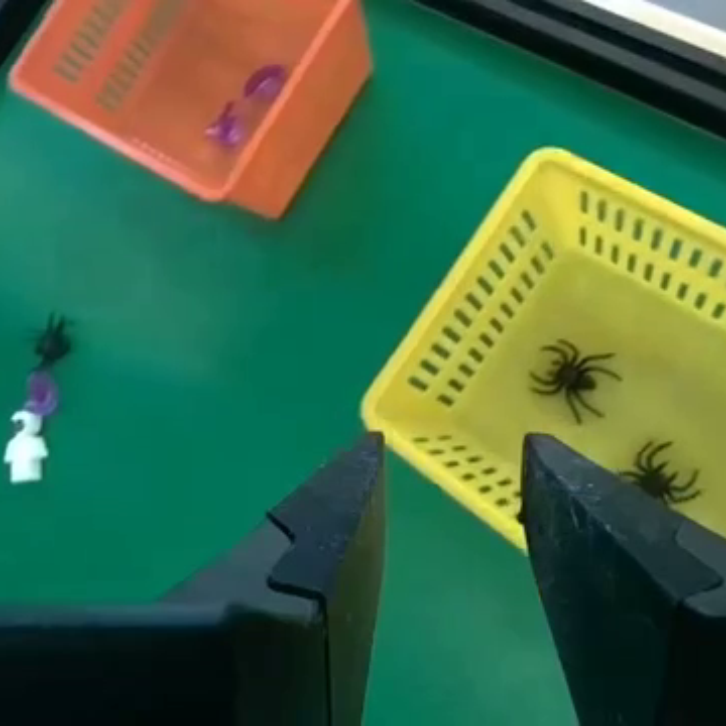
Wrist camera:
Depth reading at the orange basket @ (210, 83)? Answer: Depth: 34.5 centimetres.
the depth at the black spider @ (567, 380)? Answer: 25.5 centimetres, roughly.
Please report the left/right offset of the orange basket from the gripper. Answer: Roughly 11.4 centimetres left.
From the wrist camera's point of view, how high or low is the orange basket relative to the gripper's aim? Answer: Jog 7.0 centimetres up.
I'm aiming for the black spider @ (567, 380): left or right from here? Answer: The black spider @ (567, 380)? right.
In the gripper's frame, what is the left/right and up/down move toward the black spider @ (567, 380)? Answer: Move the gripper 5.2 centimetres right and 4.1 centimetres down.
